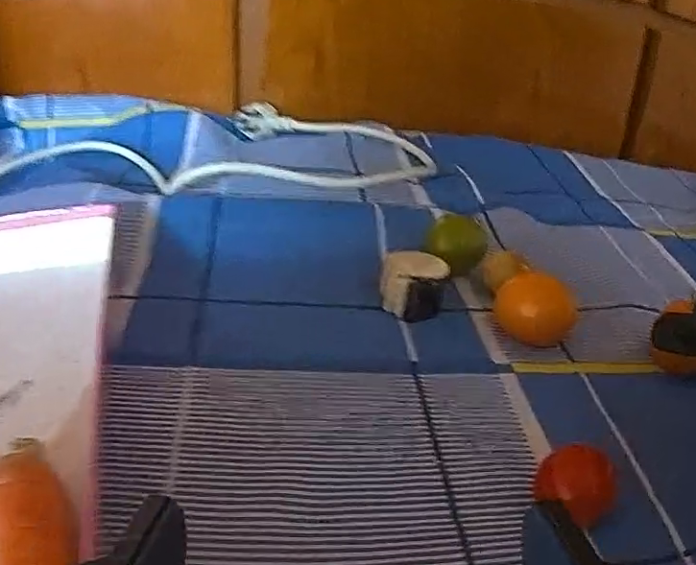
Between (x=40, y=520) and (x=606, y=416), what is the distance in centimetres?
21.6

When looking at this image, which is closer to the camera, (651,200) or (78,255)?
(78,255)

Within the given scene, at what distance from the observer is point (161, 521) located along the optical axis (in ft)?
0.32

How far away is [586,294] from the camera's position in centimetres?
31.8

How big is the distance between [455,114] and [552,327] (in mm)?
324

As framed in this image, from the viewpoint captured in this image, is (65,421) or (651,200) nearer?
(65,421)

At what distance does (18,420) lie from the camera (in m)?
0.19

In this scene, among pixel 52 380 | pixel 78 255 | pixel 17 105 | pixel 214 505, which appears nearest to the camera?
pixel 214 505

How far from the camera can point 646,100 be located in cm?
54.3

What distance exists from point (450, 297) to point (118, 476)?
0.619 feet

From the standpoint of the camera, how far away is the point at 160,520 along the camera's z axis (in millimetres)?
96

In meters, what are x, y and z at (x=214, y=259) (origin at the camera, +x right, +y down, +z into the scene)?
(-0.071, -0.013, 0.312)

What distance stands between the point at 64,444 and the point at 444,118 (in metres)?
0.45

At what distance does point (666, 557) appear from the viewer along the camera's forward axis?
164 mm

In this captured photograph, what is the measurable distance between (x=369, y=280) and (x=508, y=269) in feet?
0.24

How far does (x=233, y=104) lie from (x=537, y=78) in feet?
0.93

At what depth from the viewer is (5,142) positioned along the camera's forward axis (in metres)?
0.45

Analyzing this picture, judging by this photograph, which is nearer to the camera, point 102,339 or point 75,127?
point 102,339

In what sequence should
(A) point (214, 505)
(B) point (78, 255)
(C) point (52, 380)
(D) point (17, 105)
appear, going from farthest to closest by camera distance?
(D) point (17, 105), (B) point (78, 255), (C) point (52, 380), (A) point (214, 505)

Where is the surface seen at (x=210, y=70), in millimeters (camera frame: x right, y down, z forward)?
(-119, -187, 484)

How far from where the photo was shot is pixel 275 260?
0.31 meters

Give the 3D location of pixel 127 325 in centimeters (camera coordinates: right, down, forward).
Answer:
(-10.0, 1.8, 25.5)

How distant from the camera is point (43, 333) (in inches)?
9.28
